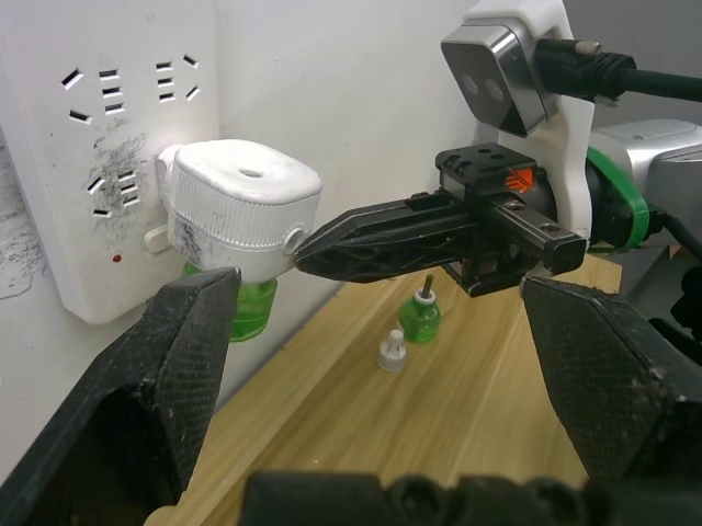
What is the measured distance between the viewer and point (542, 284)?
0.097 metres

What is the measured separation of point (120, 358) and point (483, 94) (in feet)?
0.510

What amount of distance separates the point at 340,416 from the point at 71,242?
0.239 meters

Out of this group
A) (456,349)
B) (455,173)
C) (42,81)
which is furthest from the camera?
(456,349)

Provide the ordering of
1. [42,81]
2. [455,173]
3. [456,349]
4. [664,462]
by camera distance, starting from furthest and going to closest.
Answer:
[456,349], [455,173], [42,81], [664,462]

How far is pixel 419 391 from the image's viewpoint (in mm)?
366

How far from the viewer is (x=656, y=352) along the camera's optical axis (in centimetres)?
6.7

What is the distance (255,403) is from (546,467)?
22.6 centimetres

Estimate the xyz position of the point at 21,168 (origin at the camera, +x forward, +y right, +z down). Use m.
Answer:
(0.152, -0.118, -0.034)

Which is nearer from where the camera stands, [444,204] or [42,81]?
[42,81]

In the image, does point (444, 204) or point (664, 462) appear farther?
point (444, 204)

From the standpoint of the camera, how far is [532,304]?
102mm

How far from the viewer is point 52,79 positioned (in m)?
0.144

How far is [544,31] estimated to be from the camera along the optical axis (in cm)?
13.9

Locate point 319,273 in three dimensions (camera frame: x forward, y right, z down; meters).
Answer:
(0.169, -0.013, 0.004)

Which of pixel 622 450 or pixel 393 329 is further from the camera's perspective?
pixel 393 329

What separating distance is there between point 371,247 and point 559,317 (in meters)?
0.087

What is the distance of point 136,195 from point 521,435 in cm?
30.8

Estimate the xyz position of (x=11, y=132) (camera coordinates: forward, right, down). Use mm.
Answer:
(144, -116, -45)

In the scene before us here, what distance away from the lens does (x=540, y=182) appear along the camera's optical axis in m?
0.186

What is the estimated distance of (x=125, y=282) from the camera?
0.202 metres

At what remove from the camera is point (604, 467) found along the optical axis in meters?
0.071

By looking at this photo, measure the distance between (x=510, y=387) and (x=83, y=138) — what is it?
34.6cm
